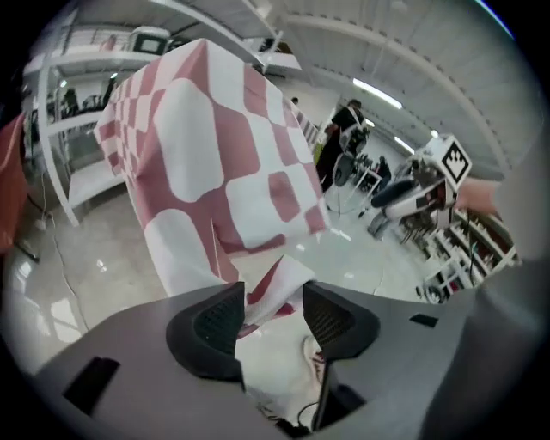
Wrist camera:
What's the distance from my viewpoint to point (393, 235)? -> 210.8 centimeters.
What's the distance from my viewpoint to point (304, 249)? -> 97.1 centimeters.
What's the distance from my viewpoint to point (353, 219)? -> 181.1 centimeters.
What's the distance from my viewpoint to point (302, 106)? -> 368.2 centimeters.
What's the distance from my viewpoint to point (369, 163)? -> 387.0 centimeters.
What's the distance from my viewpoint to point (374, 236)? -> 167.1 centimeters.
